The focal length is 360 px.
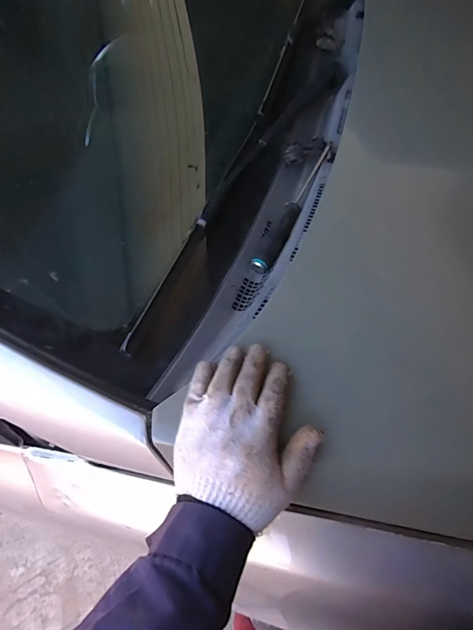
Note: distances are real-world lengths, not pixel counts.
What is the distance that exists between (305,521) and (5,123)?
139.7 centimetres

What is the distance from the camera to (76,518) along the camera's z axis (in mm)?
457

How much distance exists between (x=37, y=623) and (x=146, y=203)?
65.32 inches

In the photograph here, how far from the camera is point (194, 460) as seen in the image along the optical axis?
1.095 feet

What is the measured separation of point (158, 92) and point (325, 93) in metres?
1.035

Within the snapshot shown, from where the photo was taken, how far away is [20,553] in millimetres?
1461

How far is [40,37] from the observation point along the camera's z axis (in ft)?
4.632

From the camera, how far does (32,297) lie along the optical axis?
0.389 m

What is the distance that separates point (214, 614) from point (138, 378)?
0.227 metres

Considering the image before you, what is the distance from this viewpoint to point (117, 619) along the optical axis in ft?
0.866

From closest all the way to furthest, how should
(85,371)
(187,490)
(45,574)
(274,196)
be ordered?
(187,490), (85,371), (274,196), (45,574)

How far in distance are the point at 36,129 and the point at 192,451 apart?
4.093 feet

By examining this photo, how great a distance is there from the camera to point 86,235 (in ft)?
4.576

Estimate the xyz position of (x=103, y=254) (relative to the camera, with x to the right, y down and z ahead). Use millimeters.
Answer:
(-528, -240, 1428)

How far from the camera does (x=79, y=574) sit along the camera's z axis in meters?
1.379

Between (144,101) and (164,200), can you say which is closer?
(164,200)

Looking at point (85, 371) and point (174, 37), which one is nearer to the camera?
point (85, 371)

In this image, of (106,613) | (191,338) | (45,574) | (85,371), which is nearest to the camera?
(106,613)

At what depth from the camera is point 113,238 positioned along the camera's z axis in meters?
1.430

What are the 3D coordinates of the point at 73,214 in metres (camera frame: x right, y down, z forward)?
(-0.599, -0.368, 1.319)

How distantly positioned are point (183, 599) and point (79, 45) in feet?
6.455

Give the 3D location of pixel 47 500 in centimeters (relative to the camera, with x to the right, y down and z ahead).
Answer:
(-24.3, 23.8, 45.4)

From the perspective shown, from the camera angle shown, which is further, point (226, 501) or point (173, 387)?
point (173, 387)
